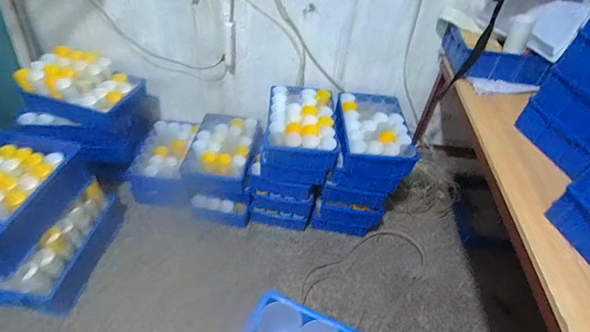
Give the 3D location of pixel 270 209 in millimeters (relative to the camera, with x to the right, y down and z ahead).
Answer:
(-112, 197, 1565)

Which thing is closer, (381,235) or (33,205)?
(33,205)

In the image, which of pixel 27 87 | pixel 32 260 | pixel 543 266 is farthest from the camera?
pixel 27 87

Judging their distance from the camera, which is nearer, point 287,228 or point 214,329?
point 214,329

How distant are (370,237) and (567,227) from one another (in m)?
0.870

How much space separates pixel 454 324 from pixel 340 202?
64.7cm

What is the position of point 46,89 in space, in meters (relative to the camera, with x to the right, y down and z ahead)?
(-0.987, -0.302, 1.370)

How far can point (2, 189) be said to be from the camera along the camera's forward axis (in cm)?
118.4

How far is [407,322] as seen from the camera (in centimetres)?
136.0

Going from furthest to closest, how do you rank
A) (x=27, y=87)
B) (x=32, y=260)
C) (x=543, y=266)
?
1. (x=27, y=87)
2. (x=32, y=260)
3. (x=543, y=266)

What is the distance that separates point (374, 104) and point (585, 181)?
0.856m

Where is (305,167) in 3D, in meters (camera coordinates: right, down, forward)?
(0.043, 0.004, 1.340)

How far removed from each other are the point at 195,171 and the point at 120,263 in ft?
1.557

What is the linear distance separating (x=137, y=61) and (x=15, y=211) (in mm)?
841

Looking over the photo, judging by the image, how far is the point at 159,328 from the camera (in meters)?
1.269

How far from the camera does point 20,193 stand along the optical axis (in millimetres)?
1179

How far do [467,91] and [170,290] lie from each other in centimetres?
133.8

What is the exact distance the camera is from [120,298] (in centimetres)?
131.9

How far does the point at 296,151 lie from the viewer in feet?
4.202

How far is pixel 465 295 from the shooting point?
144.5 centimetres

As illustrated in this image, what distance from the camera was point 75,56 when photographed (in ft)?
4.964

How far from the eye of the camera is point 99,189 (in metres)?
1.383
